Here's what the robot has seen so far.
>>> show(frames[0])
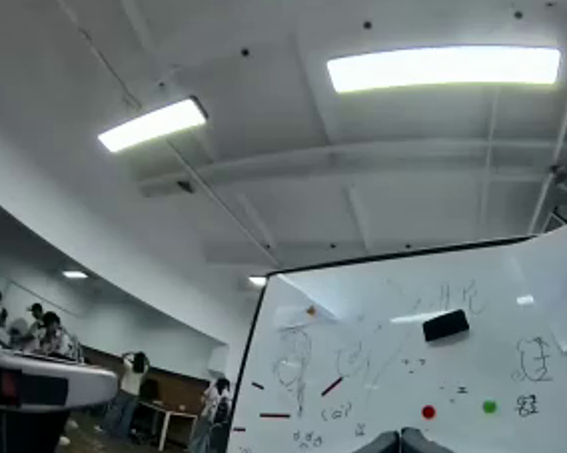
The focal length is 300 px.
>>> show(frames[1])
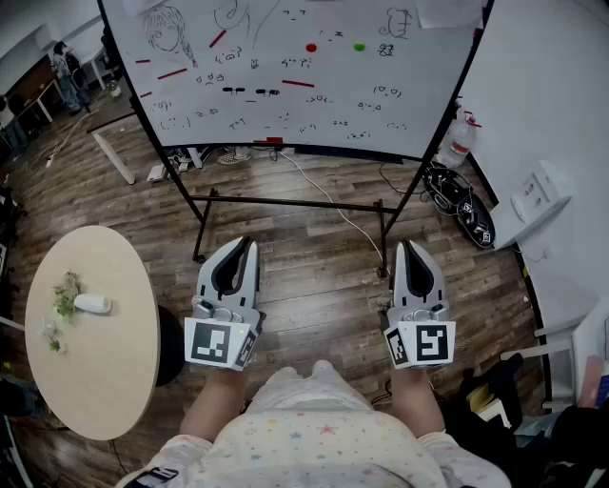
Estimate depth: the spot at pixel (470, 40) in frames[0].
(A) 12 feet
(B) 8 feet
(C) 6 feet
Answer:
(C) 6 feet
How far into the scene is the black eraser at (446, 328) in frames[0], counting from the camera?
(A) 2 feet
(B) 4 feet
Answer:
(A) 2 feet
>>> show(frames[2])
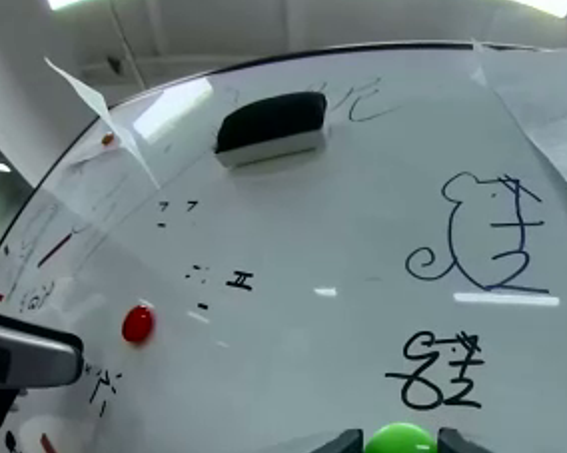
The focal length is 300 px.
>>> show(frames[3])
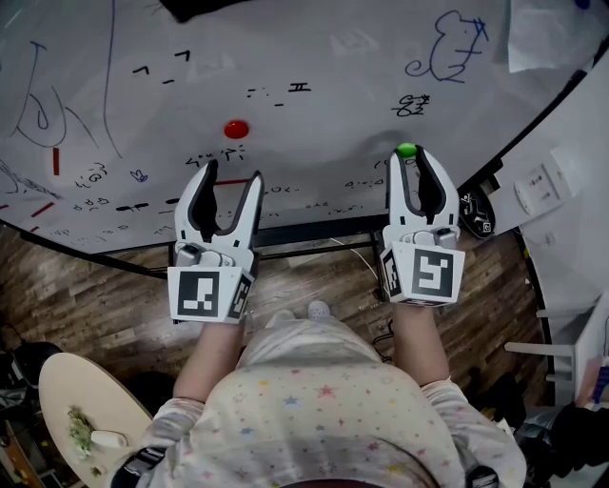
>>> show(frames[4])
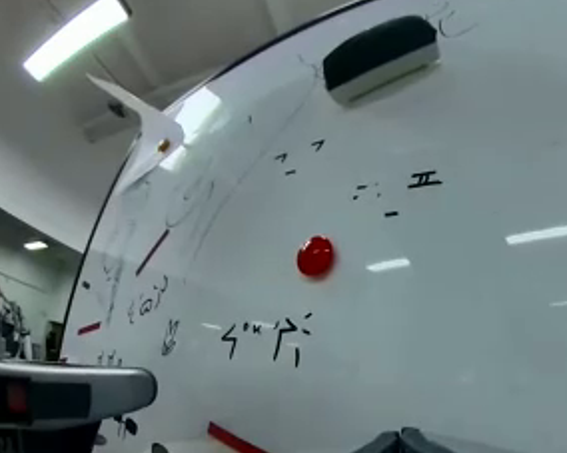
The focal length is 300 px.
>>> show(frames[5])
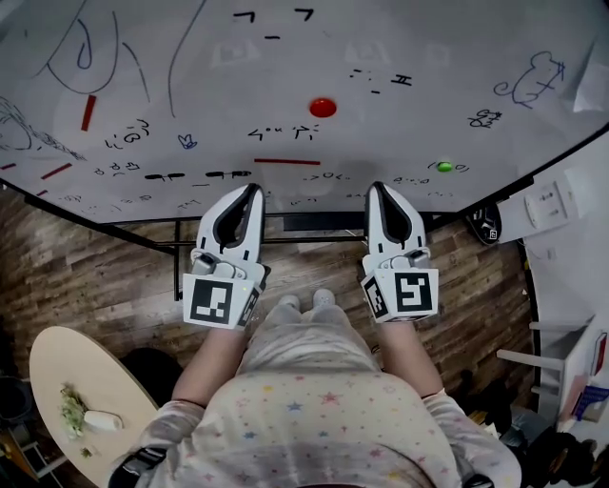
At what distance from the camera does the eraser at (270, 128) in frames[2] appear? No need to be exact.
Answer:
1 foot.
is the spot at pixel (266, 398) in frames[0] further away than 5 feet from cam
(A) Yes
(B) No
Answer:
(B) No
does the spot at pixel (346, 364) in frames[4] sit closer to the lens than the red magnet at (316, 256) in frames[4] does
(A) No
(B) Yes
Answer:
(B) Yes
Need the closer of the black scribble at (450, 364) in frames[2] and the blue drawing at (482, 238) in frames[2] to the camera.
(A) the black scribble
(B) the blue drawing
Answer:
(A) the black scribble
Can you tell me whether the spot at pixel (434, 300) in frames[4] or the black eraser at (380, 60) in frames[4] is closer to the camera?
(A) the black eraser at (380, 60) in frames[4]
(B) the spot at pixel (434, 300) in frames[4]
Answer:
(B) the spot at pixel (434, 300) in frames[4]
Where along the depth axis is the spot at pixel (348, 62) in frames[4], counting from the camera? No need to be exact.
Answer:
1 foot.
